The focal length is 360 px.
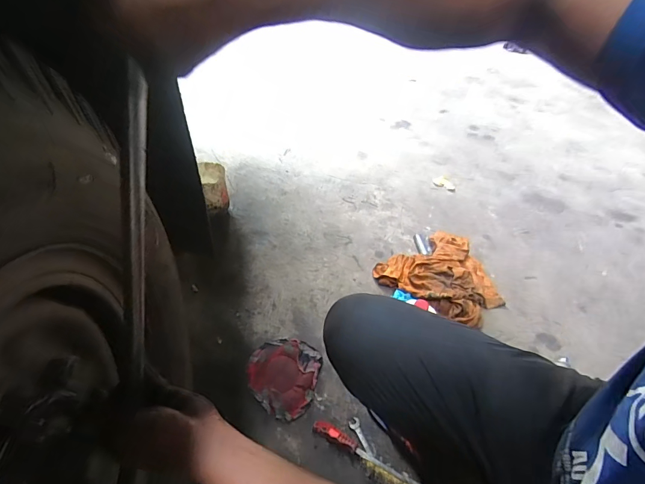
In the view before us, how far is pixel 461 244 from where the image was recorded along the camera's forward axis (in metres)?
1.16

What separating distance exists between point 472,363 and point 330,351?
17.5 cm

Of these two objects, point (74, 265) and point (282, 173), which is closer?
point (74, 265)

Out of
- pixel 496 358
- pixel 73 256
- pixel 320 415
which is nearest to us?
pixel 73 256

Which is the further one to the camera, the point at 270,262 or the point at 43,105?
the point at 270,262

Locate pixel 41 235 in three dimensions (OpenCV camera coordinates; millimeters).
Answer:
(-234, -6, 303)

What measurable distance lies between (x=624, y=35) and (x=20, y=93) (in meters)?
0.42

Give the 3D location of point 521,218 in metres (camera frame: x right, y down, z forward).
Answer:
(0.707, -0.085, 1.297)

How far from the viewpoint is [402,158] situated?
1.53 m

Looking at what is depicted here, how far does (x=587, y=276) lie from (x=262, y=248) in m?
0.99

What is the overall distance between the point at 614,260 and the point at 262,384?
112.2 centimetres

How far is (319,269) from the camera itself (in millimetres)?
1084

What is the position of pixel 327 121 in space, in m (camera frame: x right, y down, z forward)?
(0.024, -0.572, 1.736)

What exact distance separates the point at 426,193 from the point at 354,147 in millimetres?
541

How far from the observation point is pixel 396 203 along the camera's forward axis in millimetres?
1317

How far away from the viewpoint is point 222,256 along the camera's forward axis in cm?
108.3

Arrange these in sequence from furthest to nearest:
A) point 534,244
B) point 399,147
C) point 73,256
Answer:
point 399,147 > point 534,244 > point 73,256

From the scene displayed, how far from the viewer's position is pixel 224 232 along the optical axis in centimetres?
115.3

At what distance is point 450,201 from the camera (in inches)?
52.36

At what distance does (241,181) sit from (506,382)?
1149 mm

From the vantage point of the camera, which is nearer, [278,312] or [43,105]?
[43,105]

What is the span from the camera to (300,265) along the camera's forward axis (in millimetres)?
1087

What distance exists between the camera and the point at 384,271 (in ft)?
3.41
